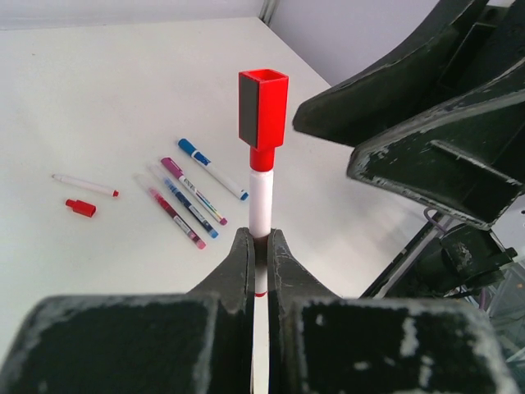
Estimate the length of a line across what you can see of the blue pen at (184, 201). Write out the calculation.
Actual span ≈ 14.9 cm
Edges: (151, 165), (217, 236)
Span in the image = √((217 - 151)² + (236 - 165)²) = 97 px
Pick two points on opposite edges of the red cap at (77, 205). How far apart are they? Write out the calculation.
Actual span ≈ 3.7 cm
Edges: (66, 202), (94, 212)
Span in the image = √((94 - 66)² + (212 - 202)²) = 30 px
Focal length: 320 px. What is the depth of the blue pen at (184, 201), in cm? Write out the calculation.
Distance from the camera = focal length · actual span / span in the image = 320 · 14.9 / 97 = 49.2 cm
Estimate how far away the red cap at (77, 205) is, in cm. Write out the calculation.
Distance from the camera = focal length · actual span / span in the image = 320 · 3.7 / 30 = 39.5 cm
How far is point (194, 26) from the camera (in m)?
0.748
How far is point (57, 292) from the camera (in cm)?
34.6
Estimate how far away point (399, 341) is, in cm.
3.2
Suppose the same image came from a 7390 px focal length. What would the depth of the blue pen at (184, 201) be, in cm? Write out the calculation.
Distance from the camera = focal length · actual span / span in the image = 7390 · 14.9 / 97 = 1135.2 cm
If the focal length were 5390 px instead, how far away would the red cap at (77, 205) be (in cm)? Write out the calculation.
Distance from the camera = focal length · actual span / span in the image = 5390 · 3.7 / 30 = 664.8 cm
